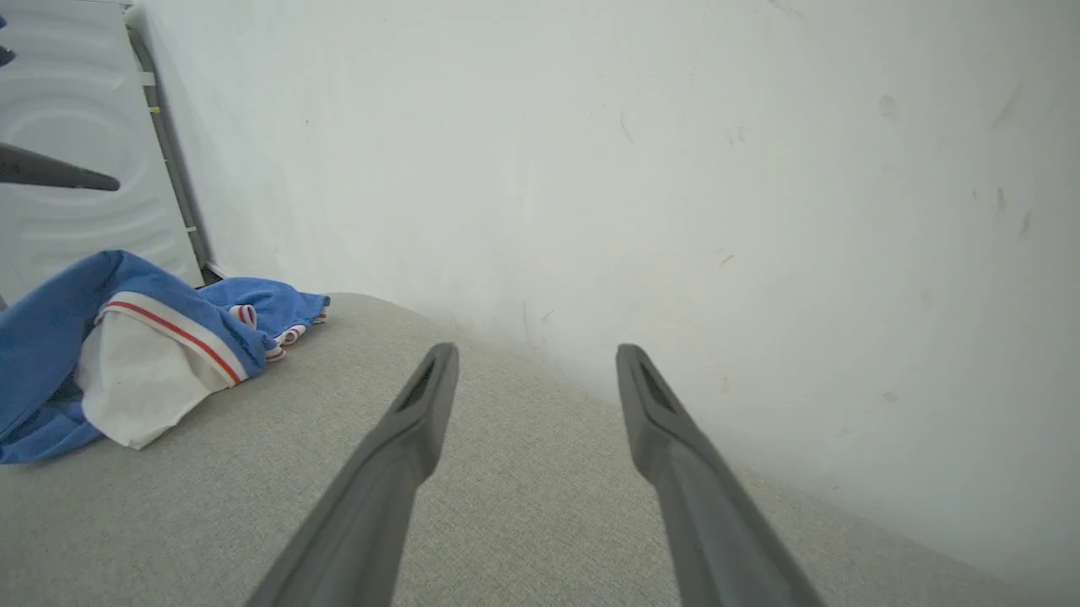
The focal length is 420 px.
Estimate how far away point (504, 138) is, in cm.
47.8
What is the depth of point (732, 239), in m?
0.359
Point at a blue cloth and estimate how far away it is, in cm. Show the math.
Location: (287, 308)
Opposite edges: (204, 287), (314, 321)
Apparent size = sqrt((314 - 204)^2 + (321 - 287)^2) = 115 px
True size ≈ 12.1 cm
Distance = focal length * true size / apparent size = 420 * 12.1 / 115 = 44.2 cm
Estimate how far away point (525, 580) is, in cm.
21.4
